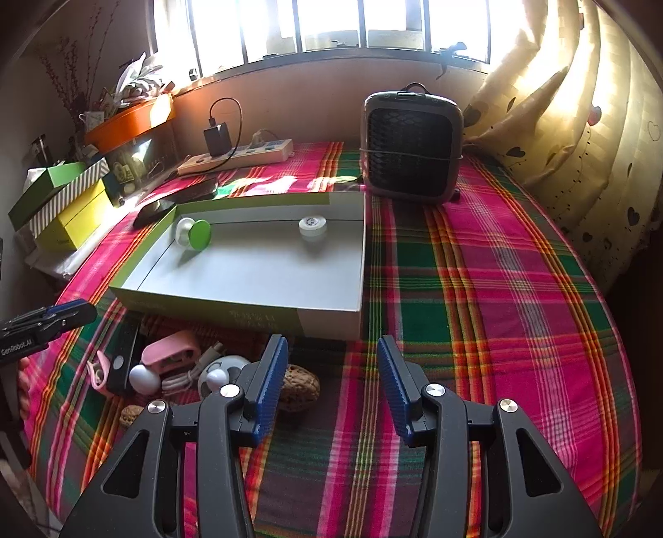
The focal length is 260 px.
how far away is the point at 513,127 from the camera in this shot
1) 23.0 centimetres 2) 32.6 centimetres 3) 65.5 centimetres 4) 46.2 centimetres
2) 32.6 centimetres
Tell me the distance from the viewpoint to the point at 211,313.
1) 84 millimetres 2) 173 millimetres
2) 173 millimetres
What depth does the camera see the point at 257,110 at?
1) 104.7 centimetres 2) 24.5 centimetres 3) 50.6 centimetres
3) 50.6 centimetres
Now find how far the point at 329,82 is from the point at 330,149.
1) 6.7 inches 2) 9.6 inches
1) 6.7 inches
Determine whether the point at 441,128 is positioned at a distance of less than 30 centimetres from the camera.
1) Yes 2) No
1) Yes
